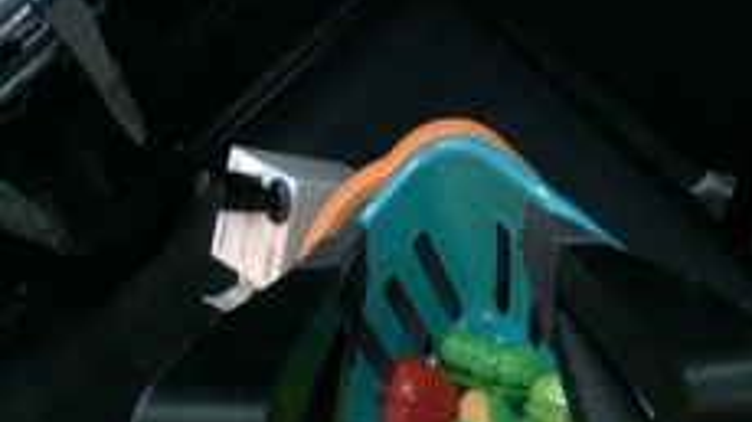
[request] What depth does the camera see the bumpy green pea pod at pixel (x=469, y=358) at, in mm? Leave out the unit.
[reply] 379
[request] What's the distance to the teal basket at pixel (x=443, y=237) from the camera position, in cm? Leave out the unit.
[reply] 37.2
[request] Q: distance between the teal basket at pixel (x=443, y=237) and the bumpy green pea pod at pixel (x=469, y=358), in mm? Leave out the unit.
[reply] 71
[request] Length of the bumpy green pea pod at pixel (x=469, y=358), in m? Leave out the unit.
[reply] 0.071
